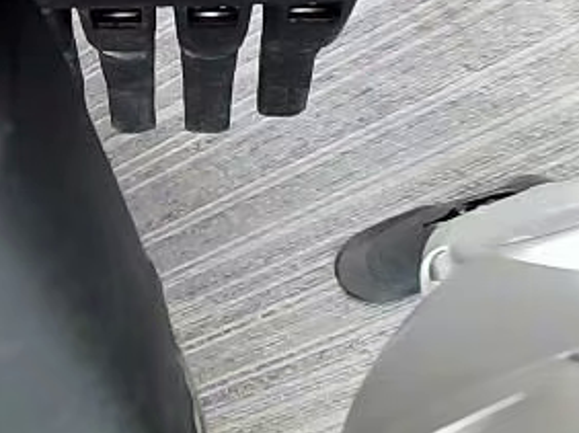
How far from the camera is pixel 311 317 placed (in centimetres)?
60.9

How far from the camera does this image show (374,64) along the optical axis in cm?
60.6

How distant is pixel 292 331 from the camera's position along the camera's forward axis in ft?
2.002

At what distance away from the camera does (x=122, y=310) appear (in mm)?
67

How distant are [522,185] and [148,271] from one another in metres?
0.557

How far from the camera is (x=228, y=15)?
0.128 metres

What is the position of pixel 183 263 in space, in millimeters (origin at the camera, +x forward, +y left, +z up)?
(624, 108, -48)

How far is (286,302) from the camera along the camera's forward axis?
61.2 centimetres

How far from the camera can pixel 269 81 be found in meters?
0.161

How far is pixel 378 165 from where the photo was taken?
1.981ft

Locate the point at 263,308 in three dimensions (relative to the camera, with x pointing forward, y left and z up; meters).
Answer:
(0.614, 0.027, -0.088)

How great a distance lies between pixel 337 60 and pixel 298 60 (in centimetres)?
47.8

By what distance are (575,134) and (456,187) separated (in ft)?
0.340

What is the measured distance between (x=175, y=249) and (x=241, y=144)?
0.125m

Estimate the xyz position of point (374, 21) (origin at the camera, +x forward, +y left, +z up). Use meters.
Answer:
(0.607, -0.078, 0.186)

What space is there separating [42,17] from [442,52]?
57.8cm

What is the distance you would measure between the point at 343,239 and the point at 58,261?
0.553 meters

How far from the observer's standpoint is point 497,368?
0.198 meters
